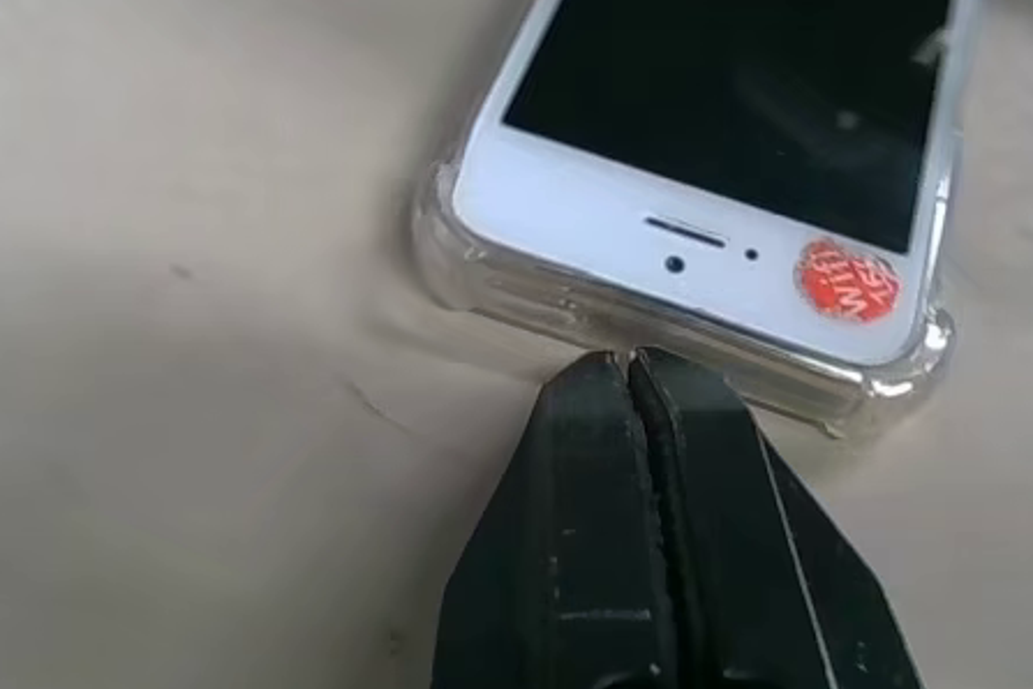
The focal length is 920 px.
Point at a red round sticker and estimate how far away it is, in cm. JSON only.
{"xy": [844, 276], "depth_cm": 10.6}
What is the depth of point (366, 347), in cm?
10.0
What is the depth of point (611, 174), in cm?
11.0
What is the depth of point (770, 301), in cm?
10.3
